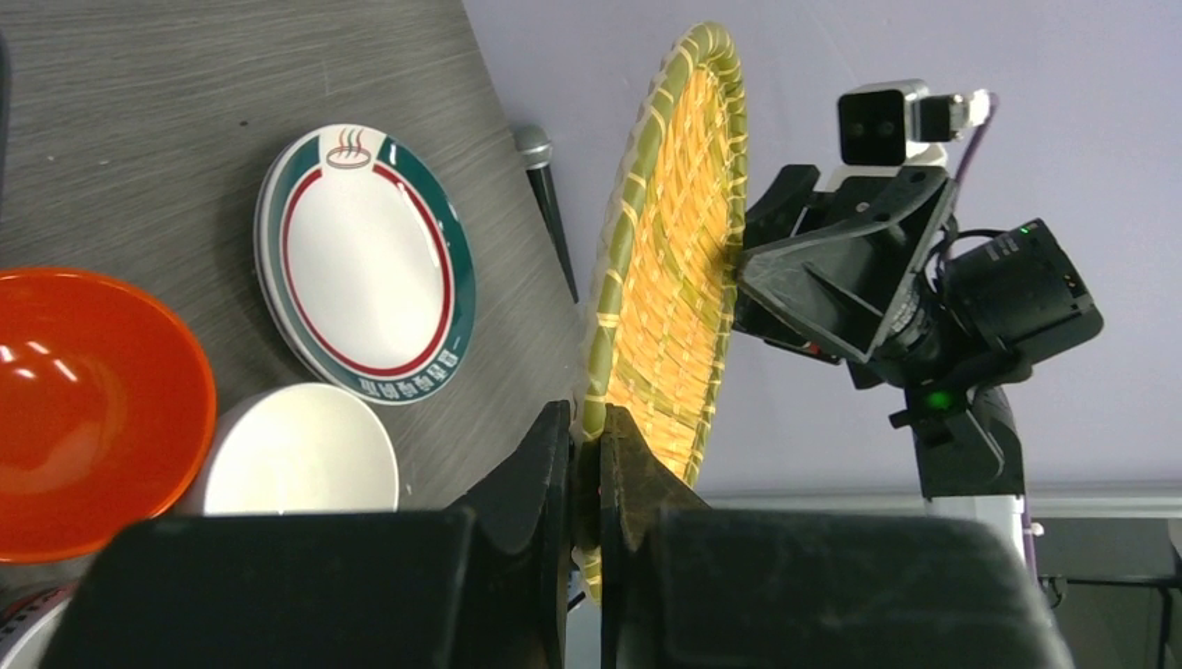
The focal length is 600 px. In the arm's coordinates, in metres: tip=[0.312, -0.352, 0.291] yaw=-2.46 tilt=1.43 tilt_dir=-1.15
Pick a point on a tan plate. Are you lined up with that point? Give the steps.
Tan plate: at (671, 293)
Where the gripper would land if it went straight down: (83, 482)
Offset right in the picture ≈ 0.055 m
Offset up in the picture ≈ 0.055 m
Picture right, in the arm's axes = (cos(yaw), sin(yaw)) = (cos(-2.46), sin(-2.46)) = (-0.777, -0.630)
Picture up, in the arm's axes = (-sin(yaw), cos(yaw)) = (0.630, -0.777)
Move = offset right · picture right + offset up · picture up = 0.055 · (-0.777, -0.630) + 0.055 · (0.630, -0.777) = (-0.008, -0.077) m
Target = tip + move = (0.312, -0.352) + (-0.008, -0.077) = (0.304, -0.429) m
Length of the move = √((-0.008)² + (-0.077)²) = 0.077 m
Lined up (within 0.02 m)? 0.077 ≥ 0.02, so no
